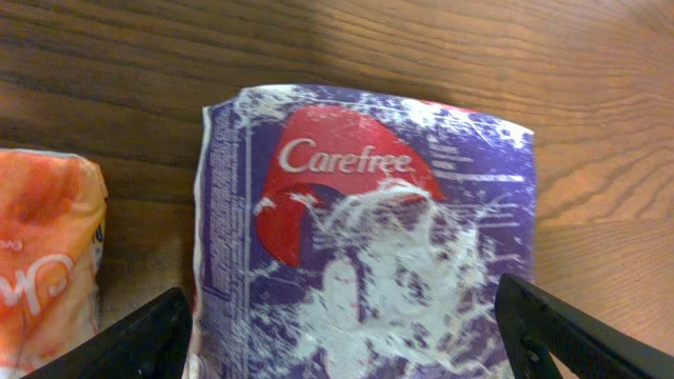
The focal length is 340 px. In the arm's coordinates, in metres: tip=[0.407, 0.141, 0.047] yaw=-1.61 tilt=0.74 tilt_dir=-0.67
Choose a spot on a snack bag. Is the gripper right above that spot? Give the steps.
Snack bag: at (53, 185)
Going straight down, the gripper lands at: (332, 313)
Offset right in the image ≈ -0.070 m
Offset up in the image ≈ 0.033 m
Image right, in the arm's axes = (cos(yaw), sin(yaw)) = (cos(-1.61), sin(-1.61)) = (-0.039, -0.999)
Image up, in the arm's axes = (-sin(yaw), cos(yaw)) = (0.999, -0.039)
Move = offset right × image right + offset up × image up = -0.070 × (-0.039, -0.999) + 0.033 × (0.999, -0.039) = (0.036, 0.069) m
New position = tip + move = (0.407, 0.141) + (0.036, 0.069) = (0.443, 0.210) m
Length of the move = √(0.036² + 0.069²) = 0.078 m
Lined up (within 0.02 m)? 0.078 ≥ 0.02, so no
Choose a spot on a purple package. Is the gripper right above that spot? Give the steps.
Purple package: at (365, 188)
Going straight down, the gripper lands at: (332, 313)
Offset right in the image ≈ 0.005 m
Offset up in the image ≈ 0.034 m
Image right, in the arm's axes = (cos(yaw), sin(yaw)) = (cos(-1.61), sin(-1.61)) = (-0.039, -0.999)
Image up, in the arm's axes = (-sin(yaw), cos(yaw)) = (0.999, -0.039)
Move = offset right × image right + offset up × image up = 0.005 × (-0.039, -0.999) + 0.034 × (0.999, -0.039) = (0.034, -0.006) m
New position = tip + move = (0.407, 0.141) + (0.034, -0.006) = (0.441, 0.135) m
Length of the move = √(0.034² + (-0.006)²) = 0.035 m
Lined up (within 0.02 m)? 0.035 ≥ 0.02, so no
